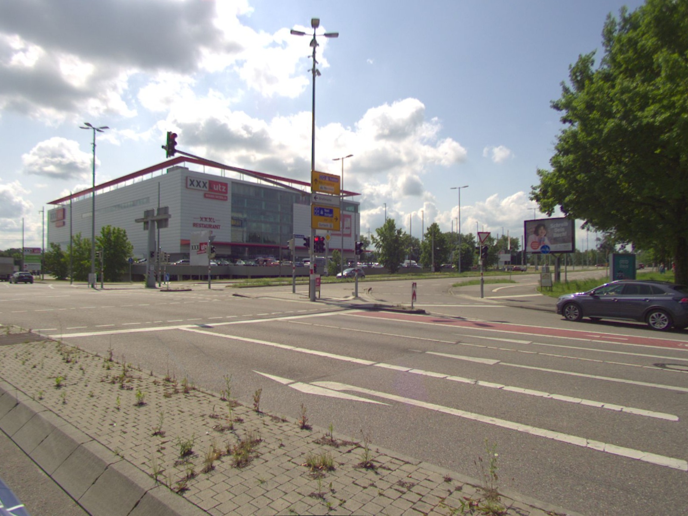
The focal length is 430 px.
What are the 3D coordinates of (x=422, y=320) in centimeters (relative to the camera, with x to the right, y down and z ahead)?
(259, 201, 1444)

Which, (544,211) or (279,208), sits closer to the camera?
(544,211)

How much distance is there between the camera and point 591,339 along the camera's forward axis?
421 inches

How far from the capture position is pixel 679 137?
59.7ft

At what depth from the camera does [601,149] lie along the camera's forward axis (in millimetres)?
19928

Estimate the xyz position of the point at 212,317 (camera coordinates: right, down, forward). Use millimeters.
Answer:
(-4142, 1839, 13295)

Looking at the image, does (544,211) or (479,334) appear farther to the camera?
(544,211)

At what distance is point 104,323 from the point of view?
440 inches

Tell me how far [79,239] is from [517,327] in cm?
7274

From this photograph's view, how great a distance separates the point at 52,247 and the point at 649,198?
8493 cm

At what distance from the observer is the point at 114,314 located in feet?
44.7

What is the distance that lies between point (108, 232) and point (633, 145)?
196 ft

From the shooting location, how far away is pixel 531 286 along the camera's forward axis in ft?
110

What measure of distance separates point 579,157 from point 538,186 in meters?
3.45

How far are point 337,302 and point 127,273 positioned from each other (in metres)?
50.8

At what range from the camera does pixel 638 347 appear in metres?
9.61

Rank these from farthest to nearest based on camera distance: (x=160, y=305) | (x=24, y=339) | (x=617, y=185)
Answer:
(x=617, y=185) → (x=160, y=305) → (x=24, y=339)

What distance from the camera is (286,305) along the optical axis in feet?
61.7

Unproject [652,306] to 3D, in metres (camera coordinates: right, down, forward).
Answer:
(9.42, 1.44, 13.71)

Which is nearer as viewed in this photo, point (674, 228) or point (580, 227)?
point (674, 228)

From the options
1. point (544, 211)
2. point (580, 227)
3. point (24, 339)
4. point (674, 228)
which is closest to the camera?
point (24, 339)

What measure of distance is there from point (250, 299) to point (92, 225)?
24.4 metres

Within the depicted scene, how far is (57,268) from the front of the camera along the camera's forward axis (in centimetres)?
7357
